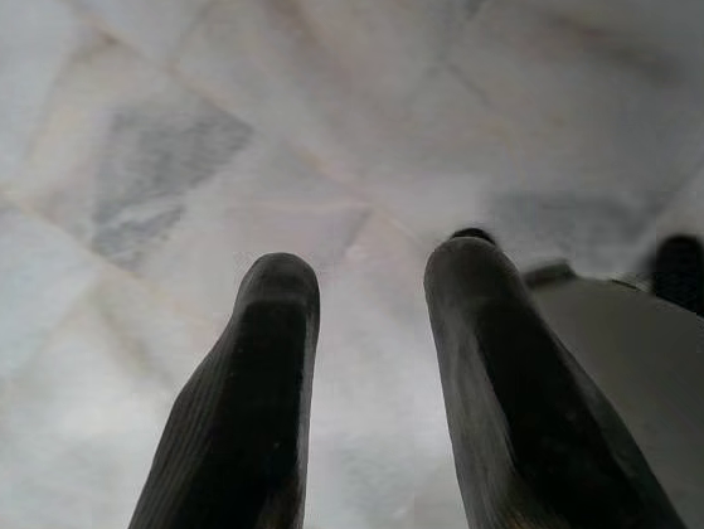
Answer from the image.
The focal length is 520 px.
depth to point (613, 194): 619mm
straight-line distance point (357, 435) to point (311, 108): 417mm
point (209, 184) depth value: 647mm
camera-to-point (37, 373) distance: 700mm
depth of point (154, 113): 641mm
